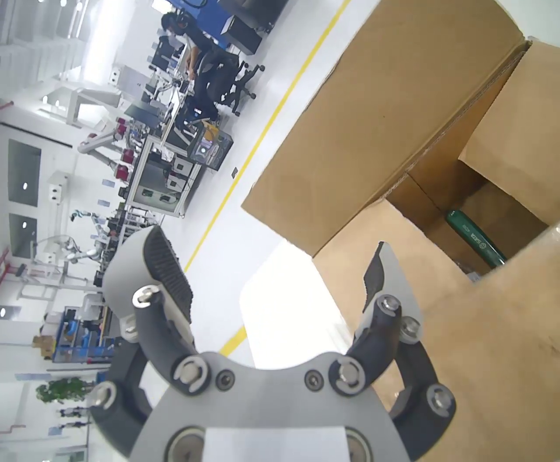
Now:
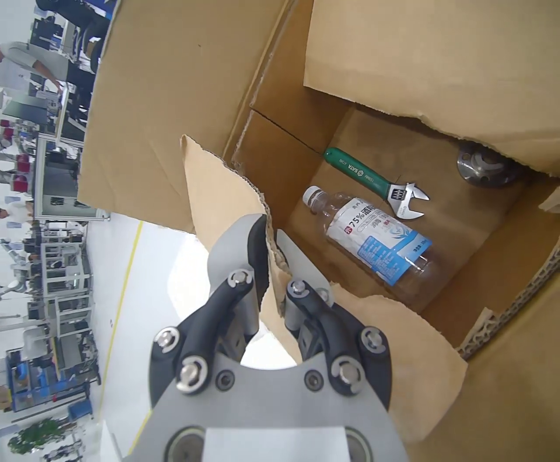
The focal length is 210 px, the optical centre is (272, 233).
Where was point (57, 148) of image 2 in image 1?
[154, 149]
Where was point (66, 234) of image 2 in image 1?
[143, 221]
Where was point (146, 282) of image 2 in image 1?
[200, 281]
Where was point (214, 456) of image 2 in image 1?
on the gripper
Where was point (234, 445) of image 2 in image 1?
on the gripper
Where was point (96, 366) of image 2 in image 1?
hidden
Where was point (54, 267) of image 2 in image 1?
hidden
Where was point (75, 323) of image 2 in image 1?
hidden
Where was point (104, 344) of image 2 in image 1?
hidden
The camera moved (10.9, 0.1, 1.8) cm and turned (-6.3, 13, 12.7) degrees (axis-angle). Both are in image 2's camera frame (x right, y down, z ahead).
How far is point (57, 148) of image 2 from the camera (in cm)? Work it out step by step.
Match in image 1: (154, 149)
Lens distortion: too large to triangulate
Depth by eye: about 249.8 cm
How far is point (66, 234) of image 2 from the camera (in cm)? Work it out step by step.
Match in image 1: (143, 221)
Lens distortion: too large to triangulate
Depth by eye: about 374.7 cm
